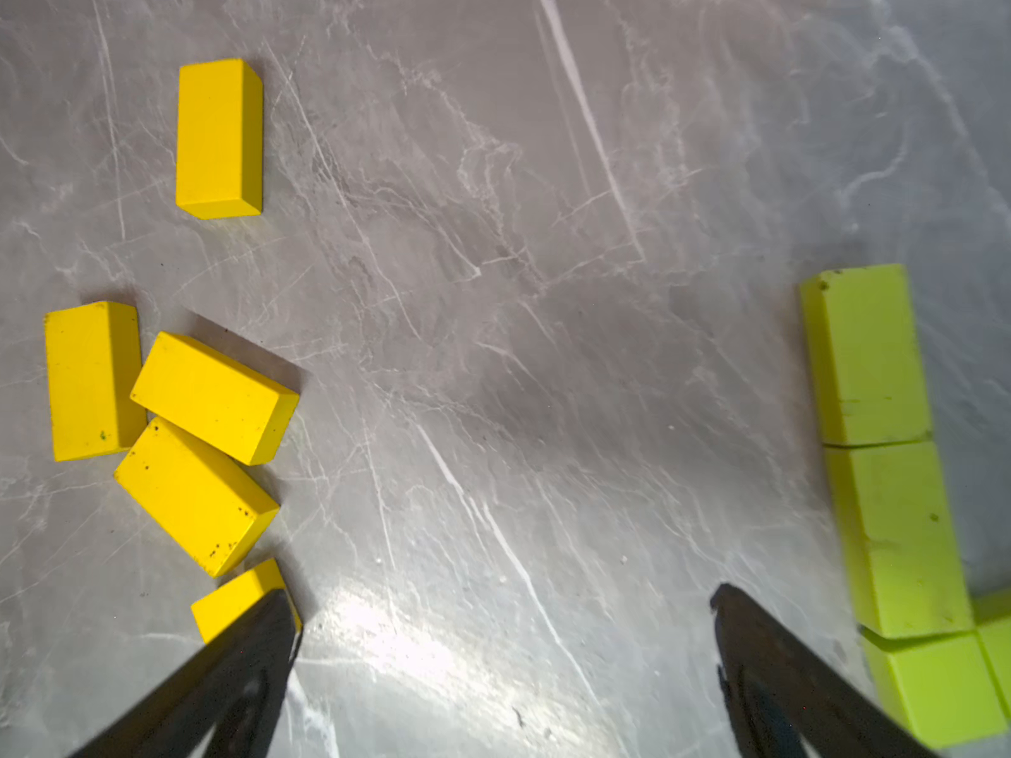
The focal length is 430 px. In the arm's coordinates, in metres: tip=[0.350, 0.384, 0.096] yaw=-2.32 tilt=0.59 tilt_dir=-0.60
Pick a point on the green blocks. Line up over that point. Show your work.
Green blocks: at (895, 512)
Where the gripper would land: (526, 526)
Offset right in the image ~ 0.130 m
Offset up in the image ~ 0.012 m
Image right, in the arm's axes = (cos(yaw), sin(yaw)) = (cos(-2.32), sin(-2.32)) = (-0.681, -0.732)
Image up, in the arm's axes = (-sin(yaw), cos(yaw)) = (0.732, -0.681)
Move = offset right * image right + offset up * image up = 0.130 * (-0.681, -0.732) + 0.012 * (0.732, -0.681) = (-0.080, -0.103) m
Goal = tip + move = (0.350, 0.384) + (-0.080, -0.103) = (0.270, 0.281) m
Distance to move = sqrt((-0.080)**2 + (-0.103)**2) = 0.130 m
Lined up before moving (within 0.02 m)? 0.130 >= 0.02, so no
